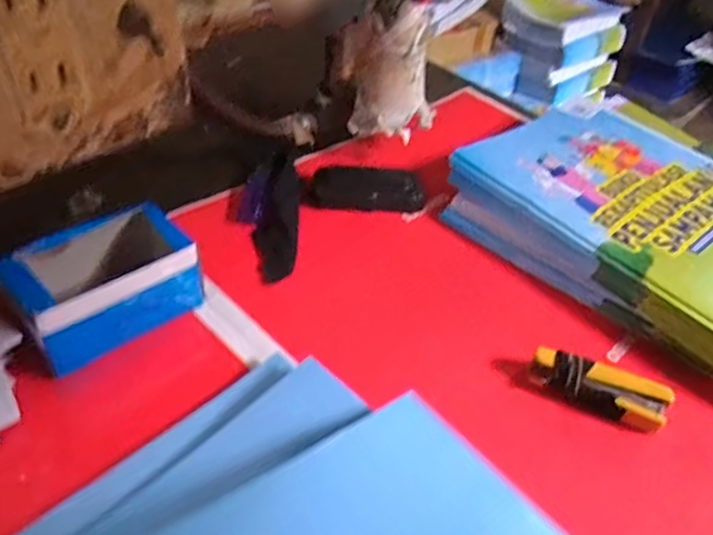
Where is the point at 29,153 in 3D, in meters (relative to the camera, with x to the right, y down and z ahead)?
(-0.150, -0.053, 0.292)

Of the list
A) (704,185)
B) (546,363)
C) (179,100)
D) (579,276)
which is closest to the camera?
(179,100)

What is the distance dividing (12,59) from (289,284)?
28.2 cm

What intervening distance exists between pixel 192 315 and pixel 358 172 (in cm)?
21.0

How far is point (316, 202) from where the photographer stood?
0.59 meters

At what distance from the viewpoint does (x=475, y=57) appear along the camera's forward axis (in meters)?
2.00

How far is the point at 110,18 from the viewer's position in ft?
0.94

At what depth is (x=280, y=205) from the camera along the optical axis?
1.919 feet

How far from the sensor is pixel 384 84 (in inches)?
23.57

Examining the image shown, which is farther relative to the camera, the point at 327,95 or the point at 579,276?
the point at 327,95

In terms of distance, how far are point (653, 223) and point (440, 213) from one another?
192 millimetres

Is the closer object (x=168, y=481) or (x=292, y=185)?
(x=168, y=481)

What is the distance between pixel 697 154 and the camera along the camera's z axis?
62.4cm

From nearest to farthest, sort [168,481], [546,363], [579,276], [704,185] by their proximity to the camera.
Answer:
[168,481] < [546,363] < [579,276] < [704,185]

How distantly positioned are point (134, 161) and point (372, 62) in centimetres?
24.1

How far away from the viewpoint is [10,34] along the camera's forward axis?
0.854ft

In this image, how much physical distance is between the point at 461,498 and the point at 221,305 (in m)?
0.24

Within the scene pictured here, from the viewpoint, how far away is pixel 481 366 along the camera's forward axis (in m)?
0.47

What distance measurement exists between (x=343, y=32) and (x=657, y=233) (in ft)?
1.11

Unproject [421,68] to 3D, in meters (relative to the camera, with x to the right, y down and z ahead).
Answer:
(0.063, -0.192, 0.594)

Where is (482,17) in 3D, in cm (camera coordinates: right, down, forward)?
(40.6, -80.3, 196.3)

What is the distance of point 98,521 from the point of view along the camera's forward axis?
0.35 m
